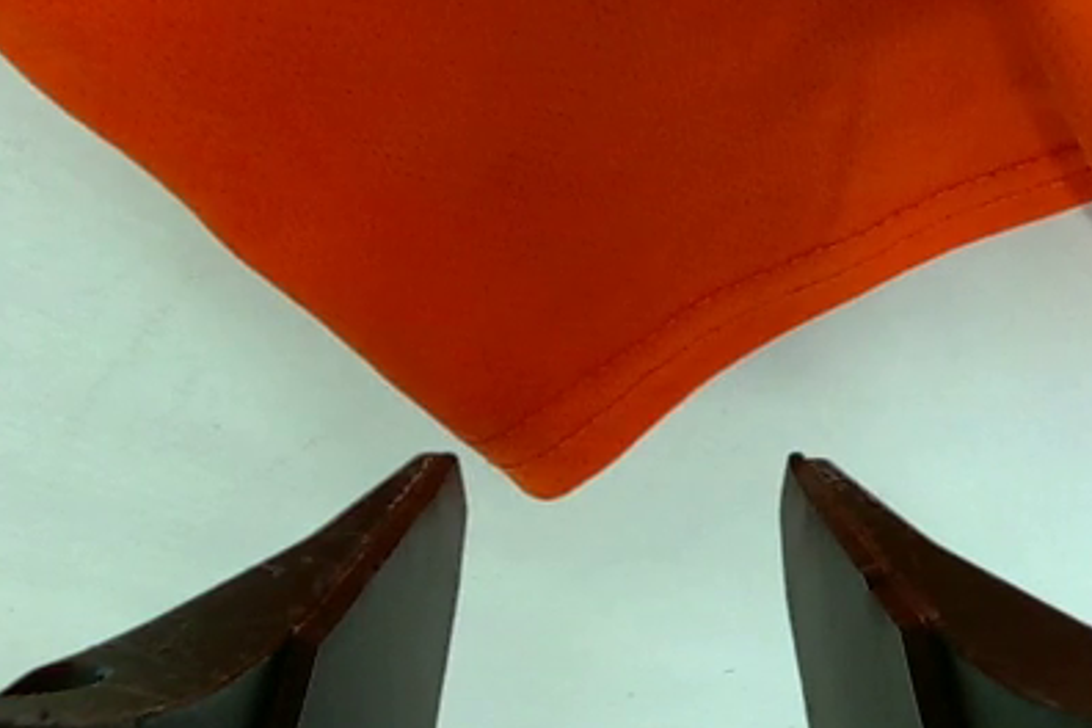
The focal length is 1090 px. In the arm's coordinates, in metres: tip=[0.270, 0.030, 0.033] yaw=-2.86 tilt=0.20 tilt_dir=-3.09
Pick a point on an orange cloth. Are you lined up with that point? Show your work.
Orange cloth: at (580, 15)
Spot straight below the gripper: (590, 355)
Offset right in the image ≈ 0.002 m
Offset up in the image ≈ 0.055 m
Image right, in the arm's axes = (cos(yaw), sin(yaw)) = (cos(-2.86), sin(-2.86)) = (-0.961, -0.278)
Image up, in the arm's axes = (-sin(yaw), cos(yaw)) = (0.278, -0.961)
Move = offset right × image right + offset up × image up = 0.002 × (-0.961, -0.278) + 0.055 × (0.278, -0.961) = (0.013, -0.053) m
New position = tip + move = (0.270, 0.030) + (0.013, -0.053) = (0.283, -0.023) m
Distance to move = √(0.013² + (-0.053)²) = 0.055 m
Lined up (within 0.02 m)? 0.055 ≥ 0.02, so no
